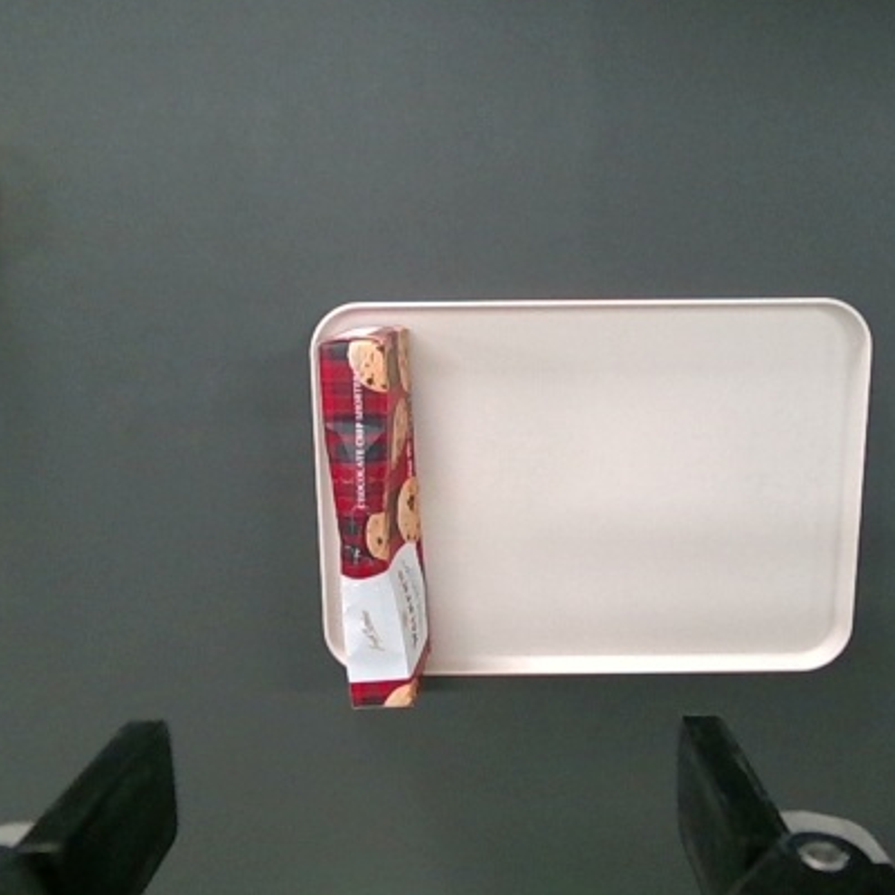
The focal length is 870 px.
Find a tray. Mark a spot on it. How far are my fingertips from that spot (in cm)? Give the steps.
Where the fingertips would meet: at (418, 721), depth ~ 16.3 cm
Tray: at (643, 466), depth ~ 60.8 cm
Forward = object depth - fingertip depth = 60.8 - 16.3 = 44.5 cm
Right of the fingertips ~ 12.4 cm
Down from the fingertips ~ -3.6 cm
Total distance = sqrt(forward**2 + right**2 + down**2) = sqrt(44.5**2 + 12.4**2 + (-3.6)**2) = 46.3 cm
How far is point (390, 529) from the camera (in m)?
0.578
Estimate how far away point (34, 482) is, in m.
0.618
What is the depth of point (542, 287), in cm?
58.9
